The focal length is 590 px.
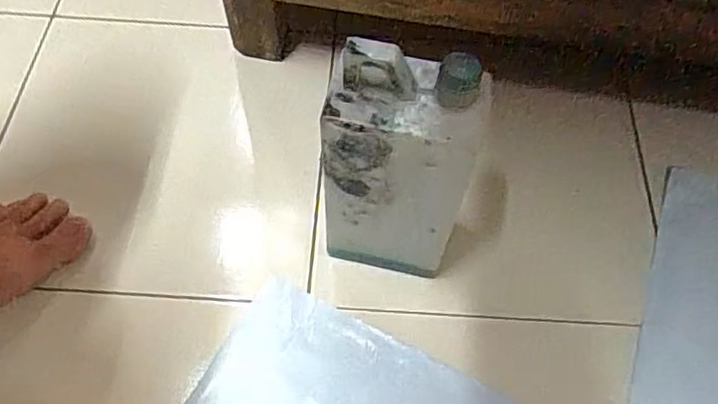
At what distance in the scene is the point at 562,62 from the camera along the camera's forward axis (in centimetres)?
58.7

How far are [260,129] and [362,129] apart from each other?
0.388 meters

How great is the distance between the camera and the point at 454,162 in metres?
0.347

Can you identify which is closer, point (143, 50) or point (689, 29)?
point (689, 29)

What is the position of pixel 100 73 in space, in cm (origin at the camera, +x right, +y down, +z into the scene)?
(-30.1, -15.0, 68.6)

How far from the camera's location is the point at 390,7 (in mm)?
526

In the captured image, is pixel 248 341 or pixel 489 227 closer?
pixel 248 341

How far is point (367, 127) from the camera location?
0.337 meters

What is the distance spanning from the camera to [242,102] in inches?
26.91

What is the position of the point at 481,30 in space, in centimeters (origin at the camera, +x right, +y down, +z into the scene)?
(11.5, -16.1, 55.3)

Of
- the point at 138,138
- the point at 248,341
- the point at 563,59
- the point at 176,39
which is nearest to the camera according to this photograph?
the point at 248,341

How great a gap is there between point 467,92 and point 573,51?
294 mm

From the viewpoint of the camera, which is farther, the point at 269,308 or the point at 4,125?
the point at 4,125

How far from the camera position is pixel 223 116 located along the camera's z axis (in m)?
0.706

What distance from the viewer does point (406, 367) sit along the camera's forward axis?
1.513 ft

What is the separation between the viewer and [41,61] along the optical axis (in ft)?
2.218

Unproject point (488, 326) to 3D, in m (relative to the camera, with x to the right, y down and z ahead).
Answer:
(0.106, 0.101, 0.479)

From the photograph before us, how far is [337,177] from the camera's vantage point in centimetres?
39.2

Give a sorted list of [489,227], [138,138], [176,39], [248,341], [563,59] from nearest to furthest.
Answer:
[248,341]
[489,227]
[563,59]
[176,39]
[138,138]

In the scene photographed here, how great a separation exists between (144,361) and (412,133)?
33.4 centimetres

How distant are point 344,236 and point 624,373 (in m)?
0.245

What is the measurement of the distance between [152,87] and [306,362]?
1.327 ft

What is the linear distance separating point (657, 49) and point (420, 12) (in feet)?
0.776
